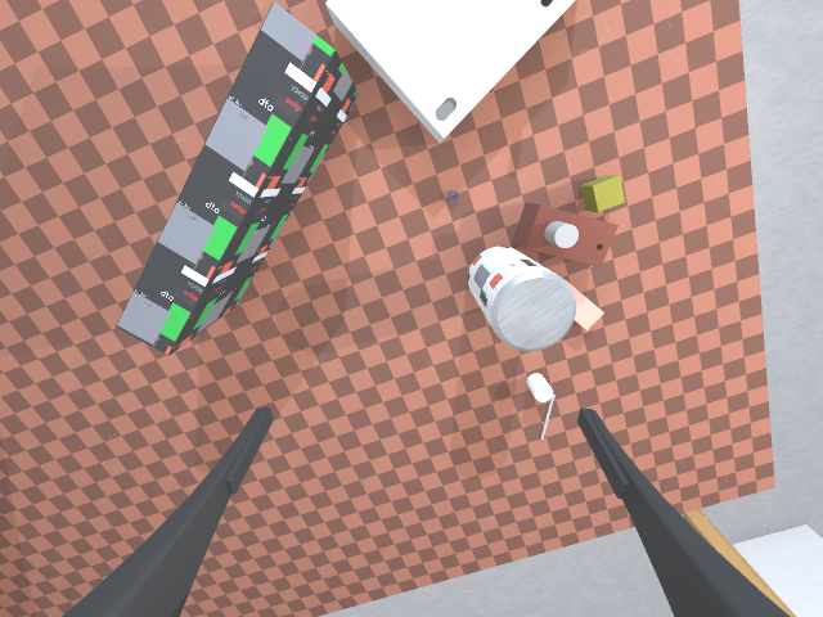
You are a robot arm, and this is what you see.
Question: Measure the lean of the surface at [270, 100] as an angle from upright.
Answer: 90 deg.

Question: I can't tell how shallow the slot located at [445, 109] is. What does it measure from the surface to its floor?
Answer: 0.018 m.

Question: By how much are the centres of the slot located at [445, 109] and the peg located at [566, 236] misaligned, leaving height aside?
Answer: 0.145 m.

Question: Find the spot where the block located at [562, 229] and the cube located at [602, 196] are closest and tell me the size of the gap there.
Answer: 0.007 m.

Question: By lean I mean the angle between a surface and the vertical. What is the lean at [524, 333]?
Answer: 90 deg.

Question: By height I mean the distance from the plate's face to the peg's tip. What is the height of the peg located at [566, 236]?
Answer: 0.024 m.

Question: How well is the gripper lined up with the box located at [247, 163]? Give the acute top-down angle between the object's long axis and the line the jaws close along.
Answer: 54 deg.

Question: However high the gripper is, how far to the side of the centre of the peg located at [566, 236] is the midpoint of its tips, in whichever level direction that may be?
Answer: 0.135 m.

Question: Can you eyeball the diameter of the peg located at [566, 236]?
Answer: 0.021 m.

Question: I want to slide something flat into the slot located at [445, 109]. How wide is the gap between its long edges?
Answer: 0.011 m.

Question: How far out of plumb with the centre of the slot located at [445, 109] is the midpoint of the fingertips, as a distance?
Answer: 0.127 m.

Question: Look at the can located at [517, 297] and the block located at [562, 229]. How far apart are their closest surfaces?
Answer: 0.006 m.

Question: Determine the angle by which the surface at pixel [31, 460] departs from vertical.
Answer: 90 deg.

